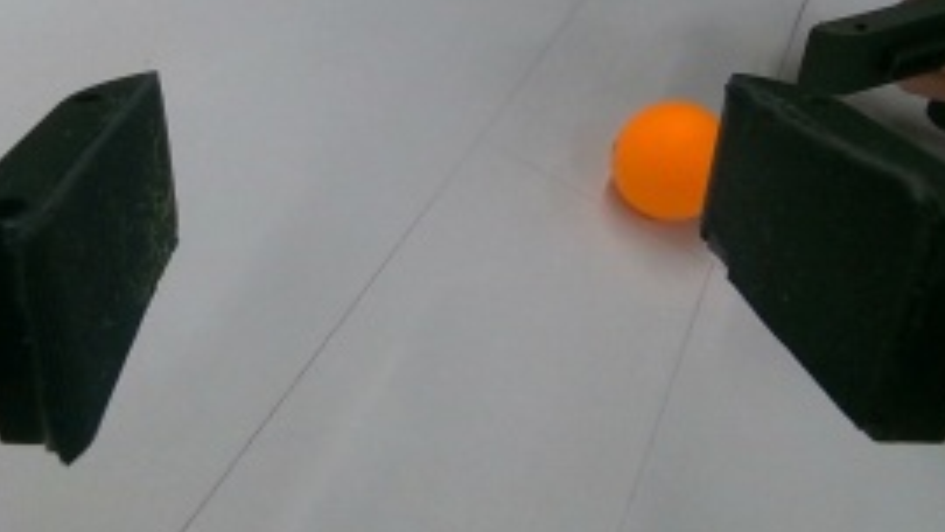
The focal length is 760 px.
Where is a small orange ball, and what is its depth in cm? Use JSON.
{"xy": [666, 134], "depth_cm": 24.8}
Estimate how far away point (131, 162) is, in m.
0.094
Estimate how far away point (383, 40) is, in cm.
31.1
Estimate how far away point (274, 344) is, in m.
0.212
